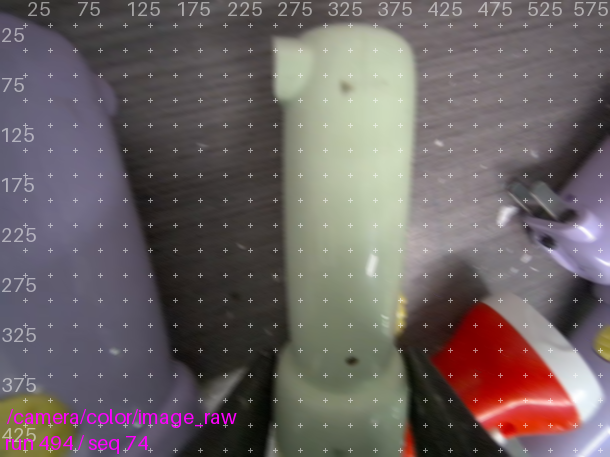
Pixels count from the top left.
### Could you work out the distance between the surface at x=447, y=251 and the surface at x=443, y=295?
2.0 cm

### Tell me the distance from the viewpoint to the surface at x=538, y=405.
7.5 cm

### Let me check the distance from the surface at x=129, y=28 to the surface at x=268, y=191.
5.3 cm

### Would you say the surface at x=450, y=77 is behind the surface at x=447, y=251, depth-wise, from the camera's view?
nope

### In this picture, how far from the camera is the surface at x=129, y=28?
7.2 cm

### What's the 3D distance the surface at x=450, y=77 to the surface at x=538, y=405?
10.8 cm

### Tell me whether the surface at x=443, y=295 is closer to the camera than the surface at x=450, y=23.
nope

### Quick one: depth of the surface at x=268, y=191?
8.8 cm

